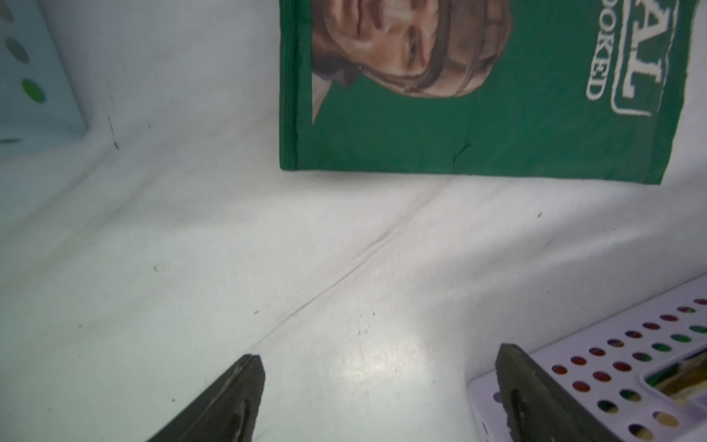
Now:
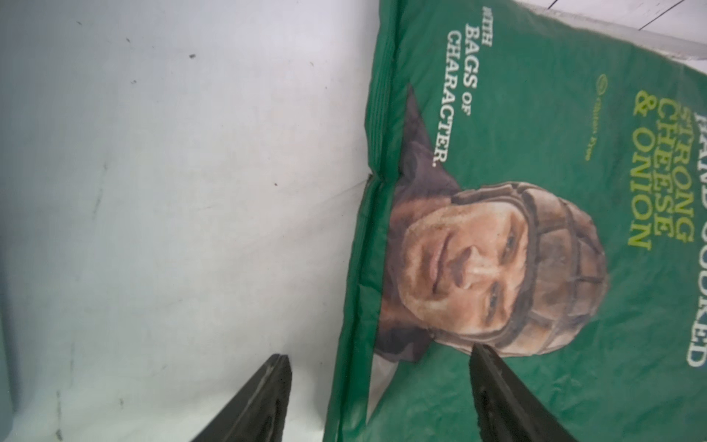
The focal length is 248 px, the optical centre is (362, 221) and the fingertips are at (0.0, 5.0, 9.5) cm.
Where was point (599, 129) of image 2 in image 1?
out of view
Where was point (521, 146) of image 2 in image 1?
out of view
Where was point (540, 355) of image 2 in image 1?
[456, 98]
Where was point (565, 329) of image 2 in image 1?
[477, 71]
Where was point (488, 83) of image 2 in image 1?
out of view
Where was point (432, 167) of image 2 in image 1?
out of view
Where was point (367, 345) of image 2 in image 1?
[306, 65]
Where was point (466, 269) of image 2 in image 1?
[383, 11]
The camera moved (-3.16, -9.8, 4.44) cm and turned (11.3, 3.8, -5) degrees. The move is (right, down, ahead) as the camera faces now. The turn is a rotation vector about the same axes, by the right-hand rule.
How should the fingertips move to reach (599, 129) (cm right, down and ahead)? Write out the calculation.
Match in image 1: out of view, so can't triangulate
Estimated depth: about 11.7 cm
Right of the camera: about 11.2 cm
Down from the camera: about -4.1 cm
From the fingertips = (right, down, depth) - fingertips = (11.2, -4.1, 11.7) - (0.0, 5.0, 9.5) = (11.2, -9.1, 2.2) cm
Would closing now pinch that exact spot? no
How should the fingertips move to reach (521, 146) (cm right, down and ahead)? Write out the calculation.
Match in image 1: out of view, so can't triangulate
Estimated depth: about 10.7 cm
Right of the camera = (x - centre x) * depth / focal length = (521 - 362) * 10.7 / 248 = 6.9 cm
Down from the camera = (y - centre y) * depth / focal length = (146 - 221) * 10.7 / 248 = -3.2 cm
From the fingertips = (right, down, depth) - fingertips = (6.9, -3.2, 10.7) - (0.0, 5.0, 9.5) = (6.9, -8.2, 1.2) cm
Would closing now pinch that exact spot? no
